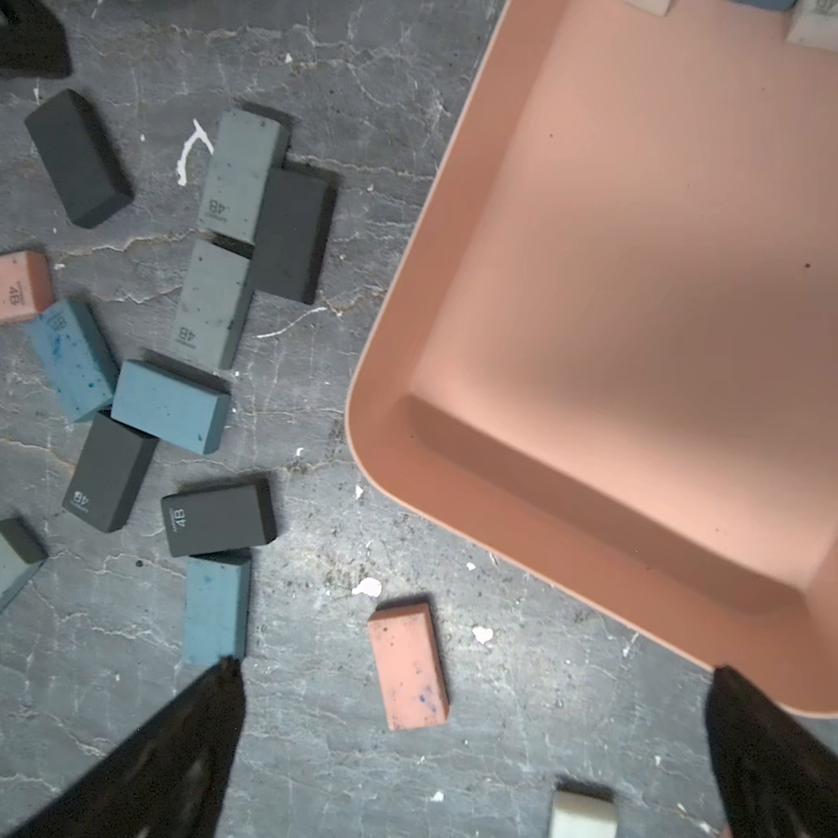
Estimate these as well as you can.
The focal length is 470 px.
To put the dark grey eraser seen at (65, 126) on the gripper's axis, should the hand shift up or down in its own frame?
up
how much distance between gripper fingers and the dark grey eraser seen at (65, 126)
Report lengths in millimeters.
253 mm
